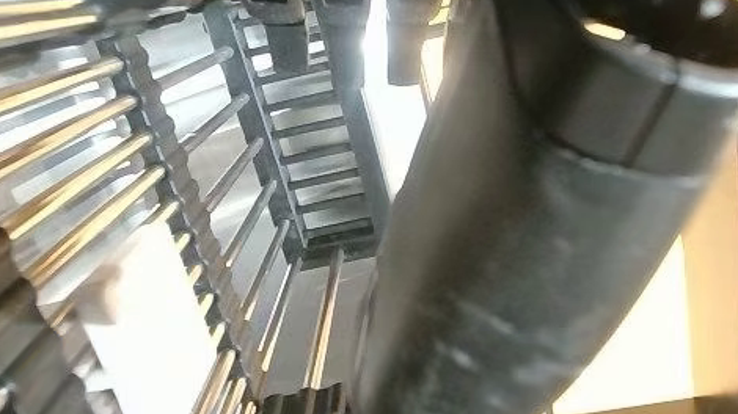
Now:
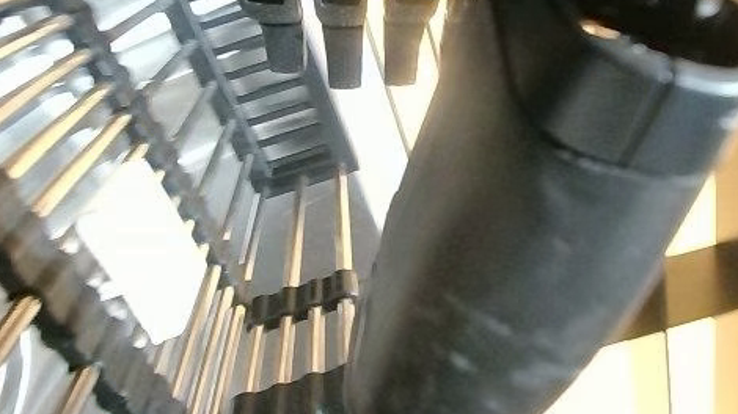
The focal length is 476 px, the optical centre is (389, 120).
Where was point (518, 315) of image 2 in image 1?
on the gripper
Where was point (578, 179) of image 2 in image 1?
on the gripper
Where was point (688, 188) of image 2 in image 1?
on the gripper
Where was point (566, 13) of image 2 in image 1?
on the gripper
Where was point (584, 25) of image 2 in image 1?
on the gripper
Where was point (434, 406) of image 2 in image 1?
on the gripper
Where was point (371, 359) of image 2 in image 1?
on the gripper
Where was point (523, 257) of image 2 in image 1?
on the gripper
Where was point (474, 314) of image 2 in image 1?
on the gripper
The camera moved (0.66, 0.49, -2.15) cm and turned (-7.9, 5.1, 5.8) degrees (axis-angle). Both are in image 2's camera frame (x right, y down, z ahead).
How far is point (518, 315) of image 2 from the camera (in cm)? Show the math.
Same point in image 1: it moves with the camera, so can't triangulate
Estimated depth ≈ 6.1 cm
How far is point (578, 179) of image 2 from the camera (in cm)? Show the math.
Same point in image 1: it moves with the camera, so can't triangulate
Estimated depth ≈ 5.0 cm
